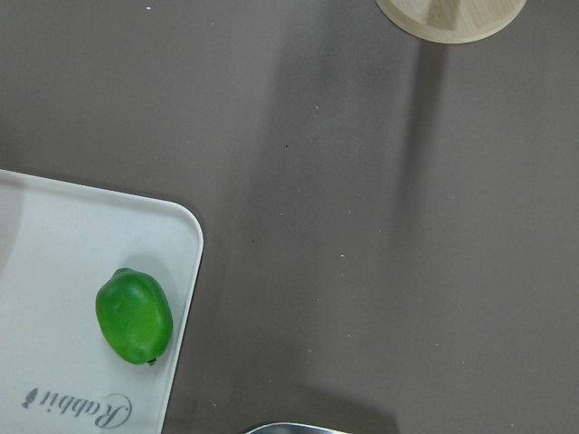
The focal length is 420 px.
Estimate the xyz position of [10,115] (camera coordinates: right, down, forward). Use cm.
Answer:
(-25.1, -9.0, 37.4)

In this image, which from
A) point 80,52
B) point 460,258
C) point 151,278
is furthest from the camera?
point 80,52

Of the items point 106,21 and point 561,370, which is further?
point 106,21

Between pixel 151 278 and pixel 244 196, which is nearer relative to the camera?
pixel 151 278

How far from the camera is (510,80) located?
1.209 feet

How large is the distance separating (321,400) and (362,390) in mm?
33

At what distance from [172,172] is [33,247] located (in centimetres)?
13.3

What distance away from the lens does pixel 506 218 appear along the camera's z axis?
35.1 cm

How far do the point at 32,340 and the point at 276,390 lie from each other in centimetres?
20.5

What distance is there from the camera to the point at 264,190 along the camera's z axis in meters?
0.36

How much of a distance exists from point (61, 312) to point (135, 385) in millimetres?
87

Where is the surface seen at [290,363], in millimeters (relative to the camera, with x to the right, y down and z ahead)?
(0, 119, 338)

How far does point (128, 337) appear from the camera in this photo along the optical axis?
0.30 m

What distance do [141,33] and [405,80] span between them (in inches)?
9.59

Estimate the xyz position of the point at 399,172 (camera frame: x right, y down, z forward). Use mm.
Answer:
(93, -37, 359)

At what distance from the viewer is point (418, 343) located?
33.8 cm

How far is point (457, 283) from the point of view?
34.4 cm

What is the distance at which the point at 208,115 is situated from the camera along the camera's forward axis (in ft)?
1.21

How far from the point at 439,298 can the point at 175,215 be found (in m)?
0.23

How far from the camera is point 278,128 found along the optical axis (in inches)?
14.44

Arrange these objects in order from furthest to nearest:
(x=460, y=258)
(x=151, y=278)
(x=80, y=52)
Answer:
(x=80, y=52) → (x=460, y=258) → (x=151, y=278)

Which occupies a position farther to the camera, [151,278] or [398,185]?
[398,185]

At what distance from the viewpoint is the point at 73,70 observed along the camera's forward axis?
0.38m
